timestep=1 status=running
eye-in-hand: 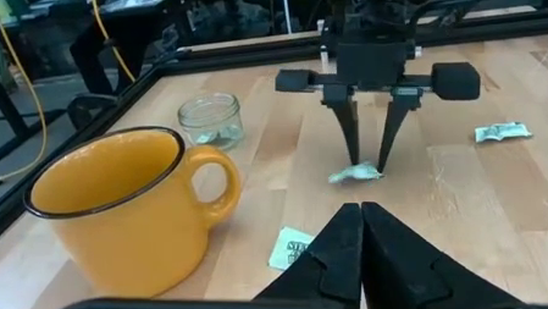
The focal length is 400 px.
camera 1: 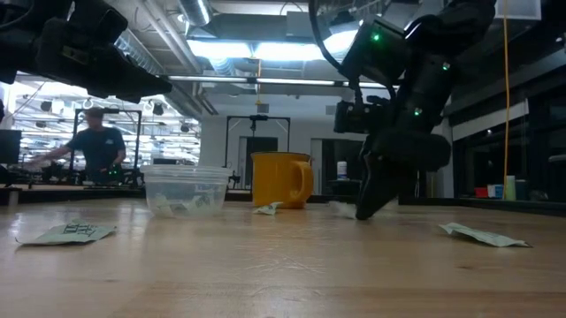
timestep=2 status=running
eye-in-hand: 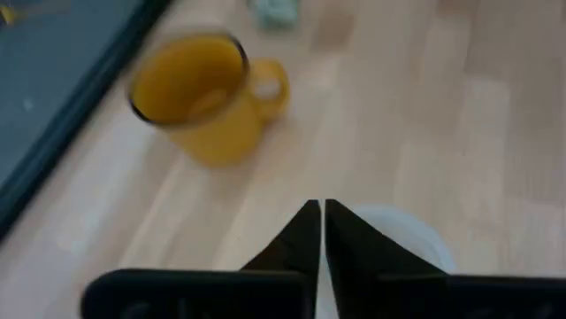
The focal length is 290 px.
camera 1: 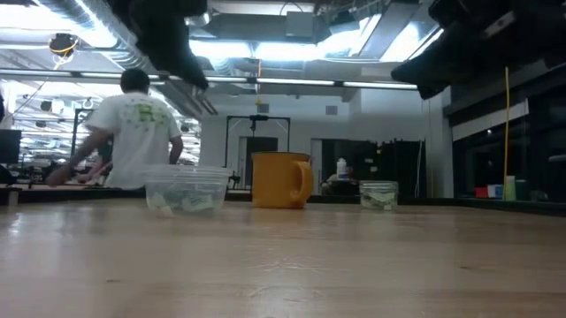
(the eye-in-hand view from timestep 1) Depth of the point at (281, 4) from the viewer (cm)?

It's roughly 103cm from the lens.

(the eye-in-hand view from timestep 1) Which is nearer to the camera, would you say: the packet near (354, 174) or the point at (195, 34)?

Closer: the packet near (354, 174)

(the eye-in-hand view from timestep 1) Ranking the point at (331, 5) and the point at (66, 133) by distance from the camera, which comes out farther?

It's the point at (66, 133).

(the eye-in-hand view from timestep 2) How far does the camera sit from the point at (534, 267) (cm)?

Approximately 23cm.

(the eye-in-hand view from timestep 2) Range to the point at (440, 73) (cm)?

Approximately 32cm.

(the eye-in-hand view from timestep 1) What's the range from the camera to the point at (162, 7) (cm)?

Somewhere near 206cm.

